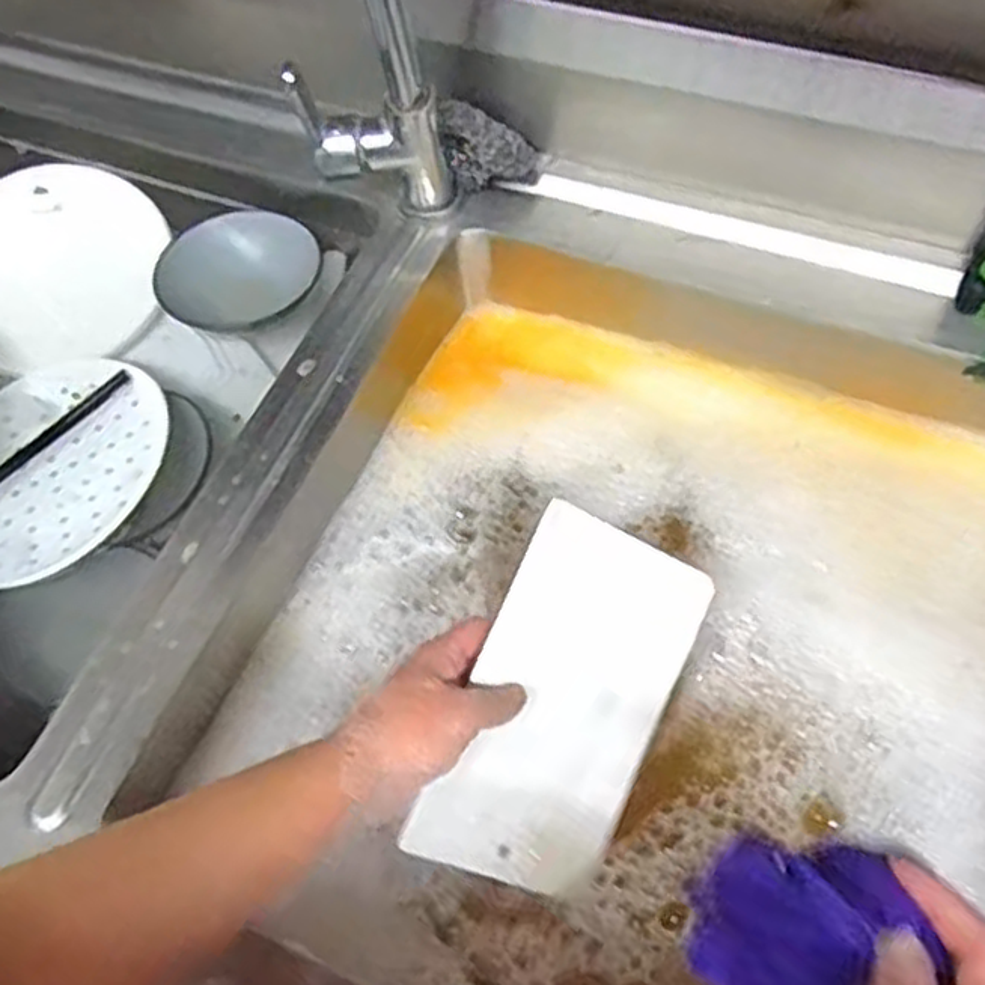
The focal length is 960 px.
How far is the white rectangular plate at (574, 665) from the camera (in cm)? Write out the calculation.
Opposite edges: (636, 538), (485, 878)
True size ≈ 22.3 cm
Apparent size = √((636 - 485)² + (878 - 538)²) = 372 px
Distance = focal length × true size / apparent size = 960 × 22.3 / 372 = 57.5 cm
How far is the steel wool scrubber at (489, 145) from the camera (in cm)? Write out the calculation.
Opposite edges: (443, 152), (540, 152)
True size ≈ 7.4 cm
Apparent size = 540 - 443 = 97 px
Distance = focal length × true size / apparent size = 960 × 7.4 / 97 = 73.2 cm
